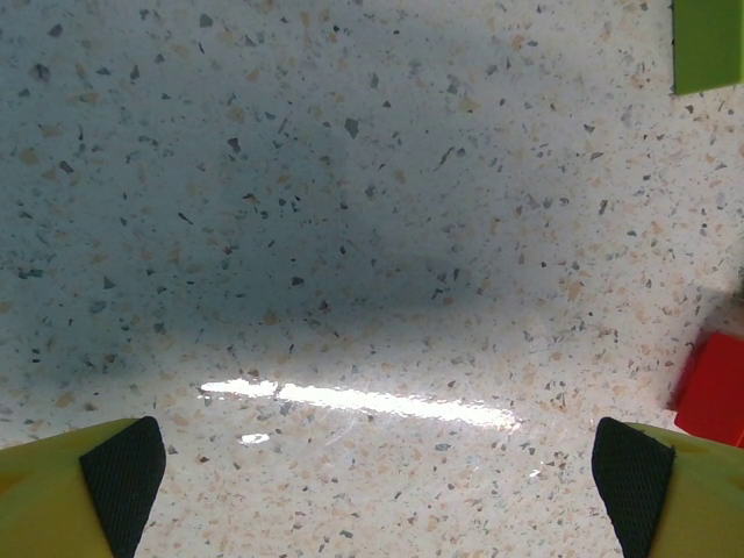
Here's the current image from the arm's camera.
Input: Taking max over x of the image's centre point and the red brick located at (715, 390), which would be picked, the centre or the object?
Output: the object
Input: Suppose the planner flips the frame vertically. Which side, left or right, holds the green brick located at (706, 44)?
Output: right
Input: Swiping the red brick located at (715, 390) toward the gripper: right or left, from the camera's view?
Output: left
